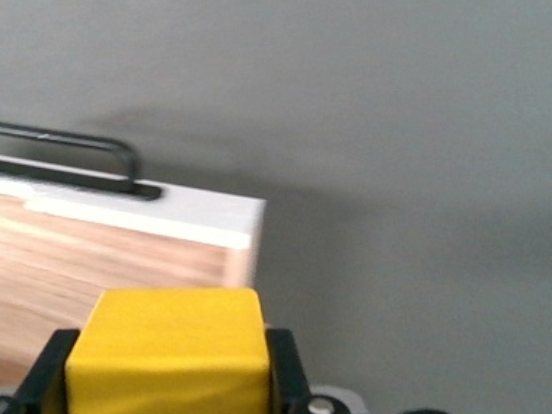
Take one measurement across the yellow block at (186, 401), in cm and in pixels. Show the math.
Physical size ≈ 4.5 cm
Opposite edges: (69, 401), (267, 401)
Size in the image = 267 - 69 = 198 px
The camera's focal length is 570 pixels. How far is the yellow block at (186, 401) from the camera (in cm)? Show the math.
Depth = focal length * physical size / size in the image = 570 * 4.5 / 198 = 13.0 cm
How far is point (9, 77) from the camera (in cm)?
52.1
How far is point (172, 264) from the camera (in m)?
0.42
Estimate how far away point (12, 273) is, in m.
0.44
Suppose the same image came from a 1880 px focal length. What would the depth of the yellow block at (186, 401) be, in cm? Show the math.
Depth = focal length * physical size / size in the image = 1880 * 4.5 / 198 = 42.7 cm
